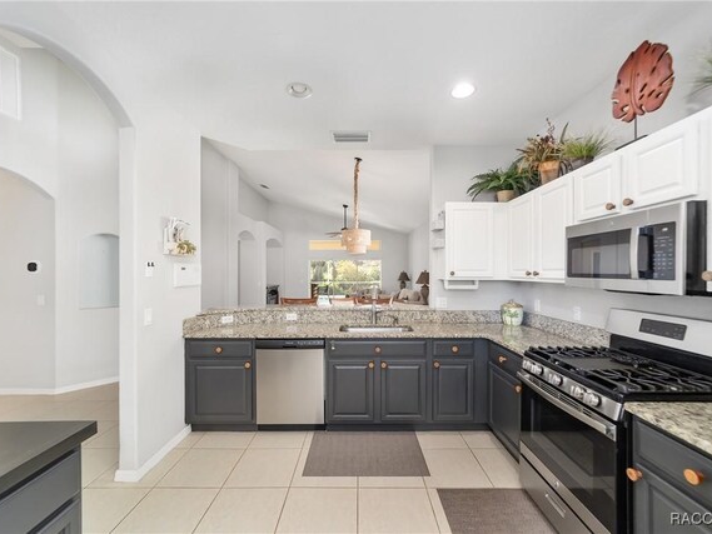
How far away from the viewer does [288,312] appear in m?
3.46

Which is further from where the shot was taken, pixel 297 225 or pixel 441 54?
pixel 297 225

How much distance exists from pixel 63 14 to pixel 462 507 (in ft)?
11.7

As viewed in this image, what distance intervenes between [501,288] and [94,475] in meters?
3.72

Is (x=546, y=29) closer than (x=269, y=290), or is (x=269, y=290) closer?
(x=546, y=29)

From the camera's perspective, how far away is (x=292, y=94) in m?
2.45

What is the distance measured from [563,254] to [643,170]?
78 cm

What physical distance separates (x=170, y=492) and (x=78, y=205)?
379 cm

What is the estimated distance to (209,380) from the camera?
9.48 feet

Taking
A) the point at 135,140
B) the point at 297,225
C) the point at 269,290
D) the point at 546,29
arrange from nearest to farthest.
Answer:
the point at 546,29, the point at 135,140, the point at 269,290, the point at 297,225

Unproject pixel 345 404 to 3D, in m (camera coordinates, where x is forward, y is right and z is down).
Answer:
(2.88, -0.08, 1.20)

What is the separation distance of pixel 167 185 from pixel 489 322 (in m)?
3.19

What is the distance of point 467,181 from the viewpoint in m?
3.42

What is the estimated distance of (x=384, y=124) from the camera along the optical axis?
2.91m

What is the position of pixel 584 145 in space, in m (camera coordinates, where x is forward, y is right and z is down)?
(2.14, 1.51, -0.80)

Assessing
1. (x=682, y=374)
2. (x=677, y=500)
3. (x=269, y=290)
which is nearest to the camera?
(x=677, y=500)

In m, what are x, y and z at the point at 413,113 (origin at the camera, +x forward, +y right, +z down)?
(2.72, 0.48, -1.27)

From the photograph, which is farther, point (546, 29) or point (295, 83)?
point (295, 83)

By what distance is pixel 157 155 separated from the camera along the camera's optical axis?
2.52 meters

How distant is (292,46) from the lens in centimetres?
196

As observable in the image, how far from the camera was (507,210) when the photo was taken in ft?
9.87

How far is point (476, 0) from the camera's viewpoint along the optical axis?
1.62m

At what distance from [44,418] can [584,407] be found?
15.2ft
